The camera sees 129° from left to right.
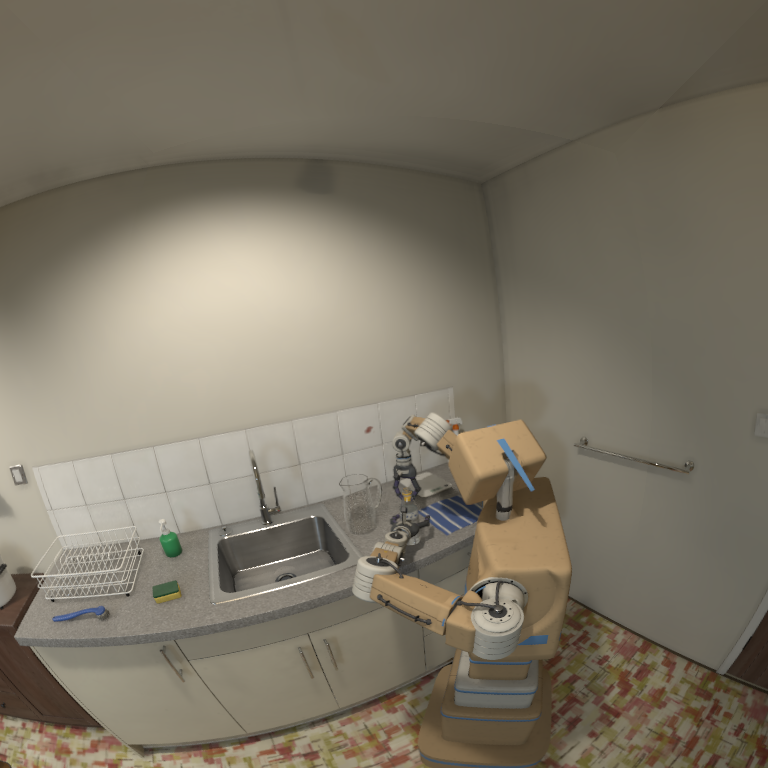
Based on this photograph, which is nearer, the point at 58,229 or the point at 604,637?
the point at 58,229

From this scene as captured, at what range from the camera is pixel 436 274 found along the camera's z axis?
1.672 m

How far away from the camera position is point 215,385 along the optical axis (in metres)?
1.255

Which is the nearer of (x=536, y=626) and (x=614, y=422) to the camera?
(x=536, y=626)

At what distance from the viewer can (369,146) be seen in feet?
4.196

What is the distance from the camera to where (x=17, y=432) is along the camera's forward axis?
83.5 cm

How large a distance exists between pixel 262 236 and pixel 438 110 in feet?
2.898

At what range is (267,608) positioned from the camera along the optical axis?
2.642 feet

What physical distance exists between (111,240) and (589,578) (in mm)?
2854

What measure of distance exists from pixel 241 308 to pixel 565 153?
1.657 meters

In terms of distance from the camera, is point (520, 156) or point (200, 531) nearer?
point (200, 531)

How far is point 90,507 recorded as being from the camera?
1.010 metres

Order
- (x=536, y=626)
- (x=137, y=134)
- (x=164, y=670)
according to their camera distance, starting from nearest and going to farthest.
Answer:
1. (x=536, y=626)
2. (x=164, y=670)
3. (x=137, y=134)

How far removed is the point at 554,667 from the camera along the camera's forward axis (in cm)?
112.4

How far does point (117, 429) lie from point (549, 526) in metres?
1.500

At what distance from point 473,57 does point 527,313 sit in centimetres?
129.5

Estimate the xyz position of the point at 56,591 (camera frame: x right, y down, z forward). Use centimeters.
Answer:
(-121.4, 76.9, 67.0)

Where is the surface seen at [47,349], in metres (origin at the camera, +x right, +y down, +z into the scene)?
(-1.361, -0.140, 0.898)

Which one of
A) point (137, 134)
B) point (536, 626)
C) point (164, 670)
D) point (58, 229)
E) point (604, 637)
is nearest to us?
point (536, 626)

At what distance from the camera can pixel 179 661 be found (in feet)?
2.288

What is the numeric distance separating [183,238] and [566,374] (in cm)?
185.1

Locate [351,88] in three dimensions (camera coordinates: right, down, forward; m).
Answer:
(-0.110, -0.996, 0.846)

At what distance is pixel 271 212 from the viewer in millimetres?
1281
